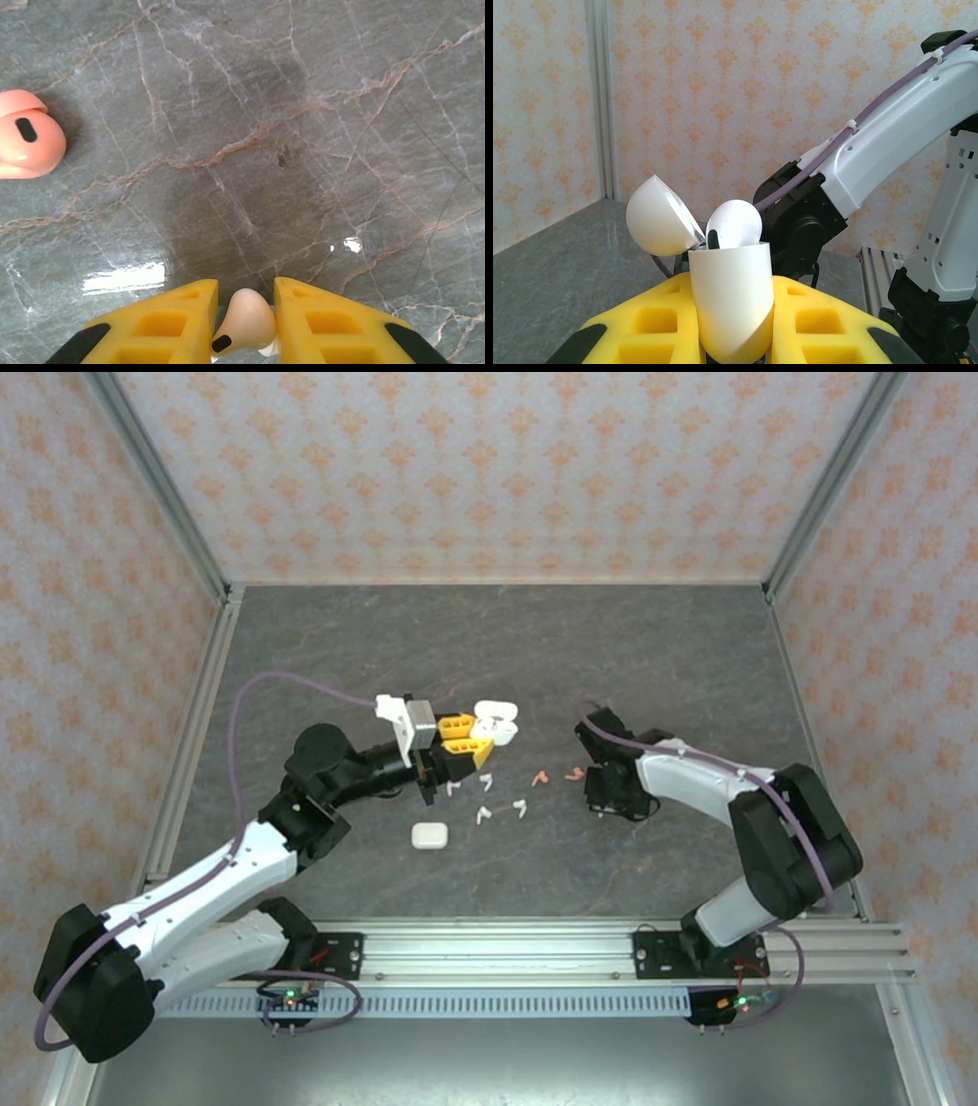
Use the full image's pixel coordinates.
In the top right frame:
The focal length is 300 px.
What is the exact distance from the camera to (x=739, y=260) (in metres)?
0.068

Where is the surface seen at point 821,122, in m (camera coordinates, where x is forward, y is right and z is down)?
(0.667, 0.201, -0.135)

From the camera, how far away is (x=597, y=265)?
578 mm

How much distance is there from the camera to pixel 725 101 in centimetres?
71.8

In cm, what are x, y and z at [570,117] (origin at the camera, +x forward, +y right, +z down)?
(73.6, -40.1, -16.3)

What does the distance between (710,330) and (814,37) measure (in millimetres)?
670

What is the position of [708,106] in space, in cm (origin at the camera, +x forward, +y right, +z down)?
(73.4, -5.7, -18.9)

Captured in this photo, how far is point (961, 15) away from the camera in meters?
0.539

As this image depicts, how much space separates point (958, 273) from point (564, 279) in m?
0.605

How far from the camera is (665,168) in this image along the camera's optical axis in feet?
2.721

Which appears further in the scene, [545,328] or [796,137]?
[796,137]

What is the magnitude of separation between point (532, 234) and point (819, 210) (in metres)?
0.695

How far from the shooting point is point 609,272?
56.4 centimetres

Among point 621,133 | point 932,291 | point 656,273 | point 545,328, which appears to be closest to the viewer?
point 932,291

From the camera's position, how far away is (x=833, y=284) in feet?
1.924

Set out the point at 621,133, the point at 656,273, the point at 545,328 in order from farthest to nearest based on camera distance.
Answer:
the point at 621,133, the point at 656,273, the point at 545,328

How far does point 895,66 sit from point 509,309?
81.3cm

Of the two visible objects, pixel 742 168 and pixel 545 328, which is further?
pixel 742 168

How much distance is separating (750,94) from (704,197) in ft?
0.983

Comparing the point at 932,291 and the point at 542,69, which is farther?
the point at 542,69

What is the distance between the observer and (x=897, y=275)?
408mm

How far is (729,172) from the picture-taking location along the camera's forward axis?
77.3 centimetres

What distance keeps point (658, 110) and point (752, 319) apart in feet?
2.527
